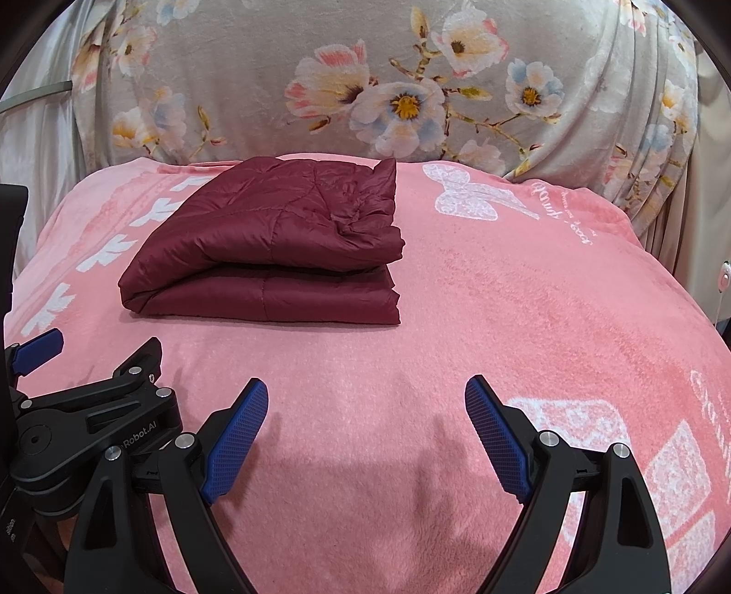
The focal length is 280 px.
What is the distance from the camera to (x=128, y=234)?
0.36 metres

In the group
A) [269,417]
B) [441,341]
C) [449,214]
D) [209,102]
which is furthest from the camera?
[209,102]

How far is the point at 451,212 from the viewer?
0.41 meters

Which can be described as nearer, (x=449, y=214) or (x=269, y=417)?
(x=269, y=417)

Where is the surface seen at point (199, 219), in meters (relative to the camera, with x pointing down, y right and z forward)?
(-0.067, -0.141, 0.207)

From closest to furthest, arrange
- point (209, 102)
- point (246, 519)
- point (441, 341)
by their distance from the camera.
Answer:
point (246, 519) → point (441, 341) → point (209, 102)

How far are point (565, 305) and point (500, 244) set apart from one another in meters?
0.13

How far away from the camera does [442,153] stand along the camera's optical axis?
60.0cm

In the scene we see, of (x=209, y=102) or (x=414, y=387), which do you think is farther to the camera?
(x=209, y=102)

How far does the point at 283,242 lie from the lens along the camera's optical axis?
181 mm

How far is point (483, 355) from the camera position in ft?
0.61

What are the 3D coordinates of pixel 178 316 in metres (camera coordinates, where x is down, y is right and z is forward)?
(0.015, -0.160, 0.208)

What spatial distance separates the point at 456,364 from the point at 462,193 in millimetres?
401

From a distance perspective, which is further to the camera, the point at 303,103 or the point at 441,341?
the point at 303,103

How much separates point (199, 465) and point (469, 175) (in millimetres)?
671

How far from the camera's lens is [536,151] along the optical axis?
0.54 m

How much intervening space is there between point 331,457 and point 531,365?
15.0cm

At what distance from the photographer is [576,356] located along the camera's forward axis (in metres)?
0.18

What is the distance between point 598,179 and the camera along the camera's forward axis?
0.53m

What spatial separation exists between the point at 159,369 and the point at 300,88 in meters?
0.59

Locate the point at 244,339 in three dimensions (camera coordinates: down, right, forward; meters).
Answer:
(0.031, -0.088, 0.193)

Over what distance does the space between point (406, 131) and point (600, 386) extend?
60.4cm

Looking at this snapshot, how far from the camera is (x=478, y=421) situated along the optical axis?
9.8 cm
